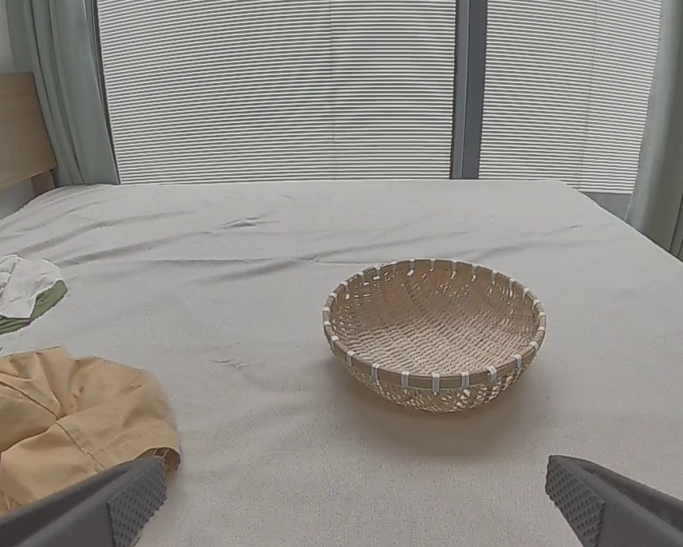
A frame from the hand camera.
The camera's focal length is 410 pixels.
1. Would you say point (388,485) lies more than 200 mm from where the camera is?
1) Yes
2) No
1
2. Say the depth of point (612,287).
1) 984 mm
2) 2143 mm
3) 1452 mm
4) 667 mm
4
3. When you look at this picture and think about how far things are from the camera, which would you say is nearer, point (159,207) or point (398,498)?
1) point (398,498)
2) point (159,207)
1
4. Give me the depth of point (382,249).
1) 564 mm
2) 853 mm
2
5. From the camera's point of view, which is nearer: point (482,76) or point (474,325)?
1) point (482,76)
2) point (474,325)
2
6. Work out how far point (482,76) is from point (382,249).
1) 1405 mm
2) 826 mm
2
